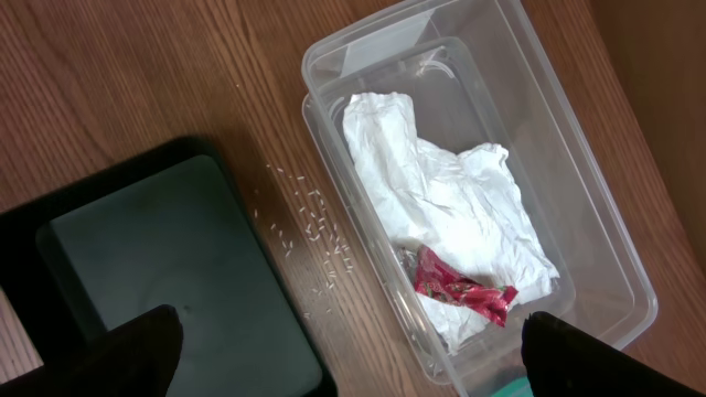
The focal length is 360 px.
To center on the red scrap @ (459,289), the arm must translate right.
The approach depth from the fingertips to the red scrap @ (459,289) is about 20 centimetres.
